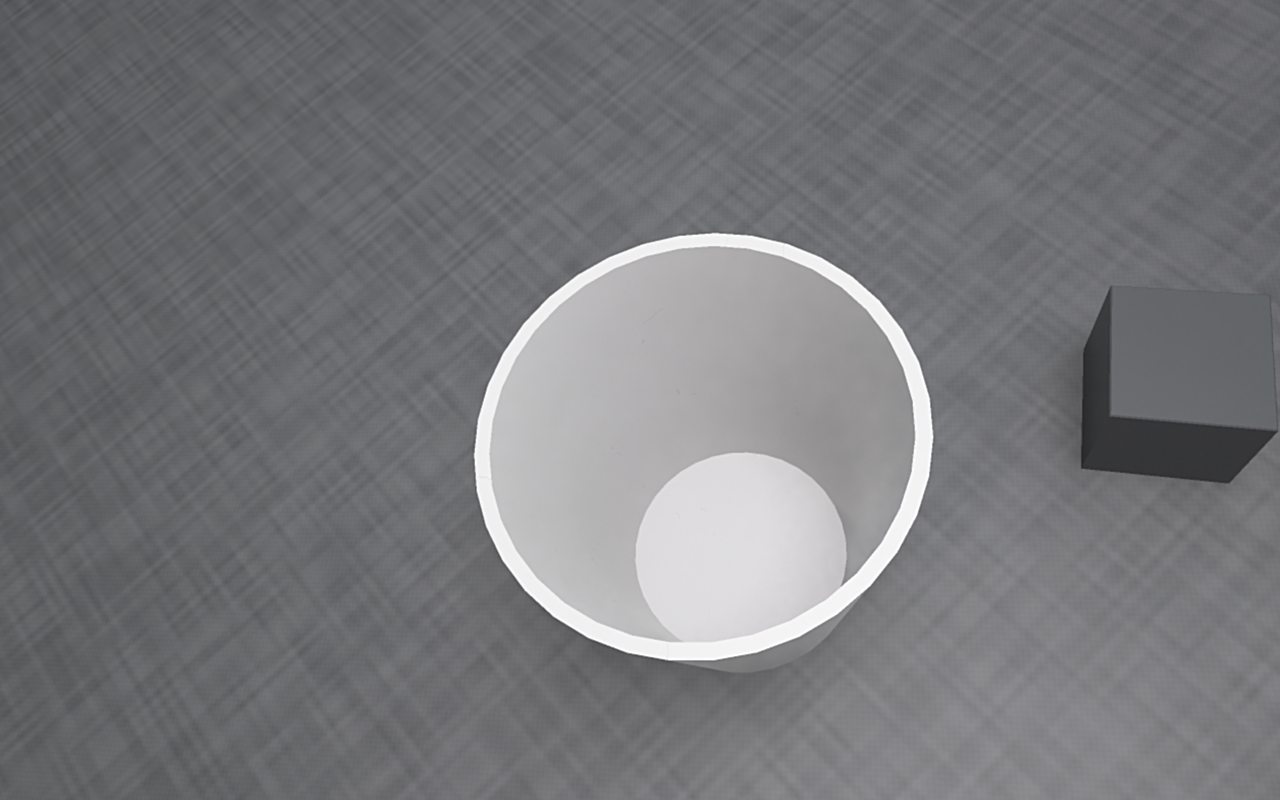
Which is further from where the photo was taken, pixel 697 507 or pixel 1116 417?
pixel 697 507

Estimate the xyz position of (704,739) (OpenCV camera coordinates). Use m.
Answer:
(0.016, 0.084, 0.256)

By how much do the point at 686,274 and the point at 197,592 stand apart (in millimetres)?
179

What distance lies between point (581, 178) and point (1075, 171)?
0.494 feet

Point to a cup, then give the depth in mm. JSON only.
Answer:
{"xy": [704, 450], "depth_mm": 279}

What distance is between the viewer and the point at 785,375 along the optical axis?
0.798 ft

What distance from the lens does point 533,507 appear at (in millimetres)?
217

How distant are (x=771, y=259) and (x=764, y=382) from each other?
0.046m

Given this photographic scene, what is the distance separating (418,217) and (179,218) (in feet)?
0.297

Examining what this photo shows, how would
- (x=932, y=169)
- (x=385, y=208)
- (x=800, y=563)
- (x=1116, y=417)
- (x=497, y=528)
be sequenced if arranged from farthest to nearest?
(x=385, y=208), (x=932, y=169), (x=800, y=563), (x=1116, y=417), (x=497, y=528)

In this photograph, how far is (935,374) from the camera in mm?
284

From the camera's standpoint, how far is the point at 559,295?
215mm

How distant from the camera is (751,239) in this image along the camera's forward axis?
0.694 ft

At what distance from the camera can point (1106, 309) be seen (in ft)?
0.824

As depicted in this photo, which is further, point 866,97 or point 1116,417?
point 866,97

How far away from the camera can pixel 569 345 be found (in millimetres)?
223

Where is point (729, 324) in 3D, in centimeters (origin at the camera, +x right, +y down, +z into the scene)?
(2.0, -1.7, 23.4)

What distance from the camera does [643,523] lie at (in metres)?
0.278
